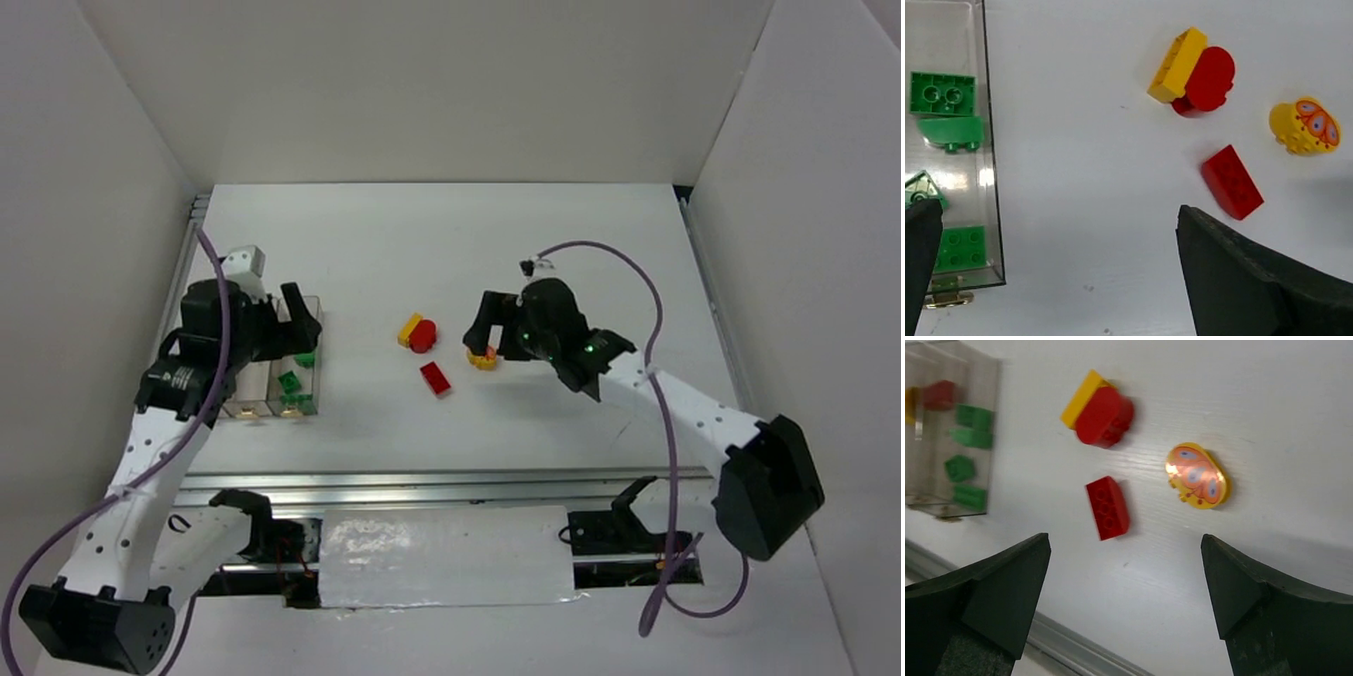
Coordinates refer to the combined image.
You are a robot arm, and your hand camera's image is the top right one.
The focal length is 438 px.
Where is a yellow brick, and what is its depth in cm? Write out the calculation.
Pixel: (1178, 65)
Edges: (1160, 102), (1197, 29)
Apparent size = sqrt((1197 - 1160)^2 + (102 - 29)^2) = 82 px
Actual size ≈ 7.1 cm
Distance from the camera = focal length * actual size / apparent size = 438 * 7.1 / 82 = 37.9 cm
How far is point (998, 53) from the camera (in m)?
0.368
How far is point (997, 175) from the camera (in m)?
0.359
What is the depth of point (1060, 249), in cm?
36.8
